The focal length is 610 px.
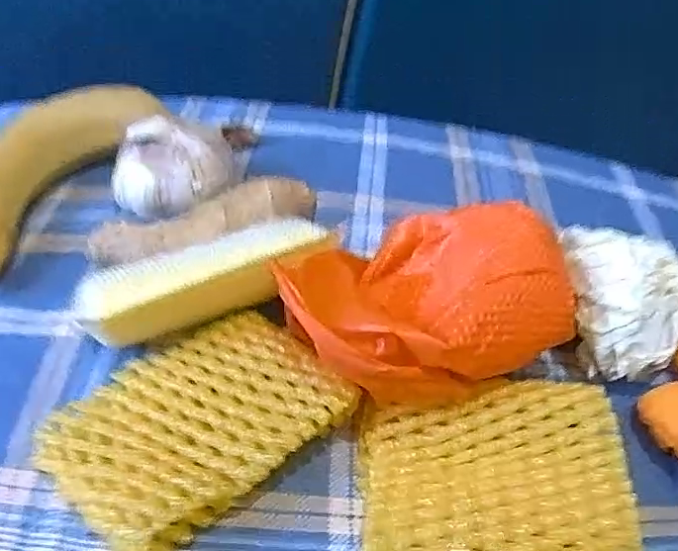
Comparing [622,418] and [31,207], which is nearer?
[622,418]

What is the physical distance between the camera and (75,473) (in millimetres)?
151

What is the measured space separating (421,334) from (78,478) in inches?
4.07

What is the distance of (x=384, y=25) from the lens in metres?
0.48

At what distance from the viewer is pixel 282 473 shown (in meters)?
0.17

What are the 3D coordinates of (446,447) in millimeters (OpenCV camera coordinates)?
(30, 49, 167)

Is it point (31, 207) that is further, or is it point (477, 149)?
point (477, 149)

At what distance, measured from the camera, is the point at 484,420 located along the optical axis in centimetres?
17.3

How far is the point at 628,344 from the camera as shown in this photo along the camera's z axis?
0.19 meters

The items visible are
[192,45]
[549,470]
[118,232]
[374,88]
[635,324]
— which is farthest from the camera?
[374,88]

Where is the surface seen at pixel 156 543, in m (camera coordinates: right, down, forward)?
(-0.051, 0.067, 0.146)

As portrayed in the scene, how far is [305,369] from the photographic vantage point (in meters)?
0.18

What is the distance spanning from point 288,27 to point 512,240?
0.35m

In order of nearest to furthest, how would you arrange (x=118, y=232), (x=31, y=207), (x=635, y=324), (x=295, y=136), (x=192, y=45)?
(x=635, y=324) < (x=118, y=232) < (x=31, y=207) < (x=295, y=136) < (x=192, y=45)

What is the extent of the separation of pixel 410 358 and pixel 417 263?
0.04 m

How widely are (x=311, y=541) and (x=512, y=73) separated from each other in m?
0.49

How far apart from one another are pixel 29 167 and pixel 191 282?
0.14 m

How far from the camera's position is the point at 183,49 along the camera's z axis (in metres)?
0.46

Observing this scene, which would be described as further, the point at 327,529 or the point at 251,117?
the point at 251,117

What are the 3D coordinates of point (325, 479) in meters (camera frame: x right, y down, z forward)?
(-0.005, 0.059, 0.172)

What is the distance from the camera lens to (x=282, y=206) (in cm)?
24.3

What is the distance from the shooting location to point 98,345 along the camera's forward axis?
8.11 inches

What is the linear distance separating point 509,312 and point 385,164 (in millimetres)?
151
